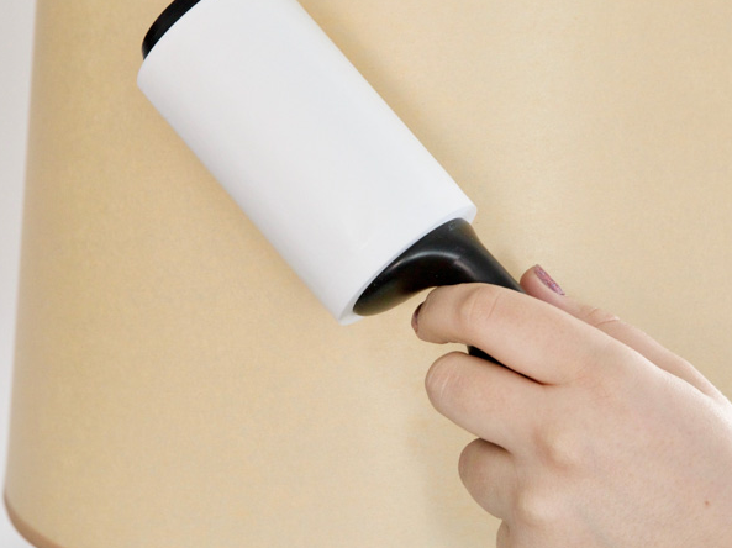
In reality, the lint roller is 5.5 cm wide.
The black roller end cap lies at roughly 53.0 cm from the camera.
